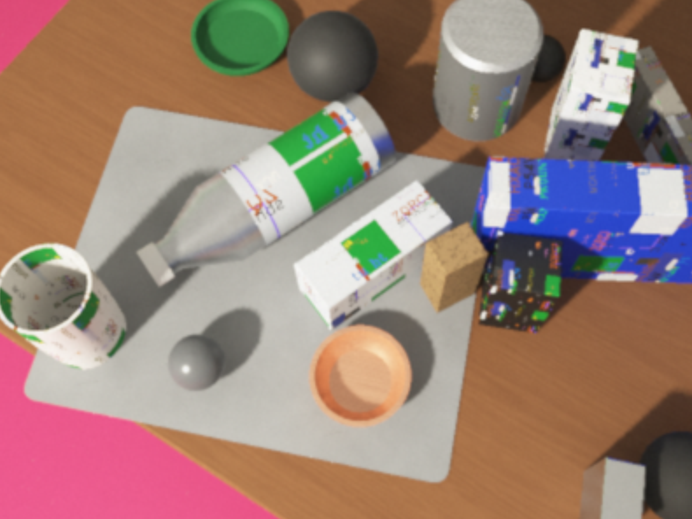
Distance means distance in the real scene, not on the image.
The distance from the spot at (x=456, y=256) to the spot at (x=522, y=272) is 4 cm.
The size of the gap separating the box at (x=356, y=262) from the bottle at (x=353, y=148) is 3 cm.
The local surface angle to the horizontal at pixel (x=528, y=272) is 0 degrees.
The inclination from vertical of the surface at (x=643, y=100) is 1 degree.
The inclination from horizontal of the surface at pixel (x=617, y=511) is 0 degrees.
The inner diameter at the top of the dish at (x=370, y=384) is 6 cm.
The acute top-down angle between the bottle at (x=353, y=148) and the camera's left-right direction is 35 degrees.
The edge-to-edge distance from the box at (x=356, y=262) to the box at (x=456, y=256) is 1 cm.
